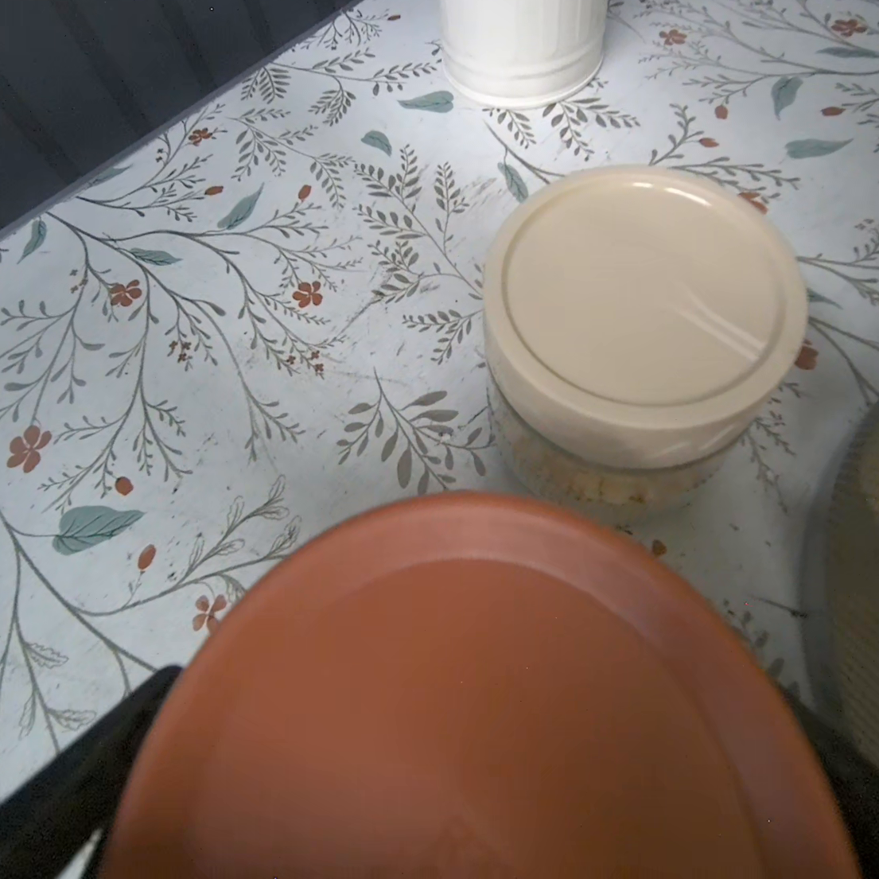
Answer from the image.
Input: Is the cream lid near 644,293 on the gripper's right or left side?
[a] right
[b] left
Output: [a]
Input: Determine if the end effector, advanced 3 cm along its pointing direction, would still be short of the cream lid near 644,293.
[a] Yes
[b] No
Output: [a]
